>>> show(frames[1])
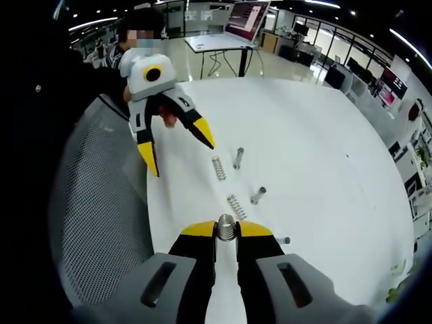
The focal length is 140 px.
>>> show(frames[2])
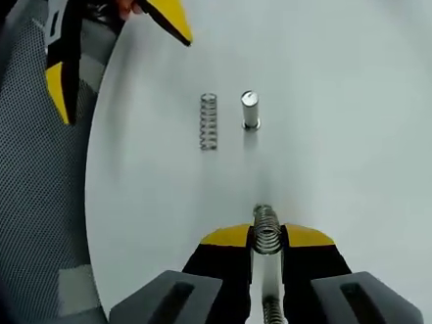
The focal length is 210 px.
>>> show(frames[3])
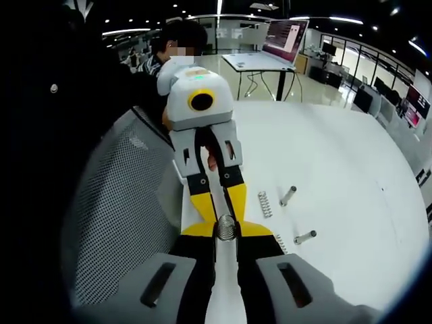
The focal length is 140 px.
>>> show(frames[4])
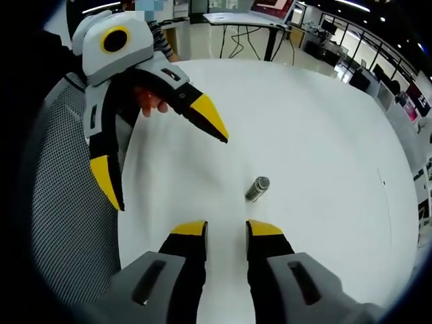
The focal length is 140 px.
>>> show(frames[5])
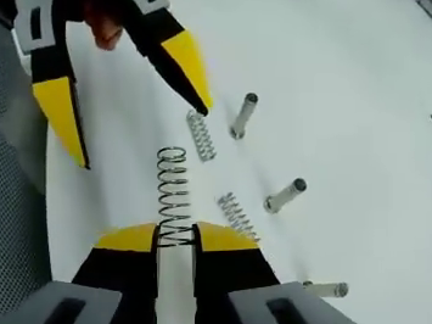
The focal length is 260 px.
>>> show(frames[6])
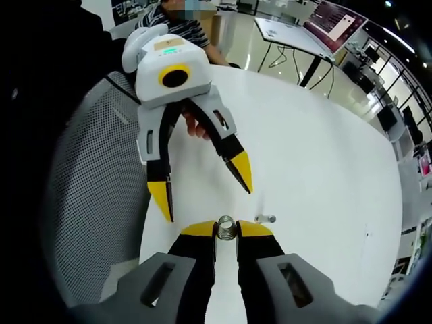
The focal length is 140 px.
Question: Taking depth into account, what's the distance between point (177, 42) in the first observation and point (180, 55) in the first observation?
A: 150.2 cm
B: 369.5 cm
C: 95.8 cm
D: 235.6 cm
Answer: A

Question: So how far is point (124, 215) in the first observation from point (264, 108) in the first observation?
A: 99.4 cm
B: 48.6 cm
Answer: B

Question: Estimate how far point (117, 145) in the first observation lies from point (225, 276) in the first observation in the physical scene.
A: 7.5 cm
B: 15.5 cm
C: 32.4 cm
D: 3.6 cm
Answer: C

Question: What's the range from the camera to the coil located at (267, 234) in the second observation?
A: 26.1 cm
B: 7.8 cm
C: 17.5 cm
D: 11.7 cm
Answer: D

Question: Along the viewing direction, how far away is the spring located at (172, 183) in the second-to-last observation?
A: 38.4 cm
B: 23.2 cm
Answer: B

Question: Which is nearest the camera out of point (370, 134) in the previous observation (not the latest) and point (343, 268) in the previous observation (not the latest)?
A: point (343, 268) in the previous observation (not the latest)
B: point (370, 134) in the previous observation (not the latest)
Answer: A

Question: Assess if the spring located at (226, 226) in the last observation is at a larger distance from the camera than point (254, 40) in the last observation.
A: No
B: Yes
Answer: A

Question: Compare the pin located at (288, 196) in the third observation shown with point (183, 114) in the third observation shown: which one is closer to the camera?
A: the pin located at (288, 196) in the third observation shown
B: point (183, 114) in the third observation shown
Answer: B

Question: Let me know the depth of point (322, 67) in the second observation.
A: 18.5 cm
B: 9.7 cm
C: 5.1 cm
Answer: A

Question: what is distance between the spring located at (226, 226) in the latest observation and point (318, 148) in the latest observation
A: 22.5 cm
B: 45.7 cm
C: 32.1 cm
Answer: C

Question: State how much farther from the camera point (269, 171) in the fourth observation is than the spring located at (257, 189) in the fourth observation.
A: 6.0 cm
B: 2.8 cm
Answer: A

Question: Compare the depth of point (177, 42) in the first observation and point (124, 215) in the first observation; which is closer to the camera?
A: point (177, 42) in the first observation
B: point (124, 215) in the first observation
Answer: B

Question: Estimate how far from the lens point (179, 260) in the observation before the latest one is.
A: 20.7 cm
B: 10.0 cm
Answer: A

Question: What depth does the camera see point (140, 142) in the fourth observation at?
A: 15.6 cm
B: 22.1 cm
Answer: B

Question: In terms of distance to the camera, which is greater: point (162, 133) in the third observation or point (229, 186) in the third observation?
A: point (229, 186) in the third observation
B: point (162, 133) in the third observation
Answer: B

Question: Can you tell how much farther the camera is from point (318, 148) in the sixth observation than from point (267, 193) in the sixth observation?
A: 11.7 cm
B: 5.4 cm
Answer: B

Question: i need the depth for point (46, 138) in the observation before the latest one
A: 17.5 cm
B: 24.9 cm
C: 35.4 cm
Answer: B

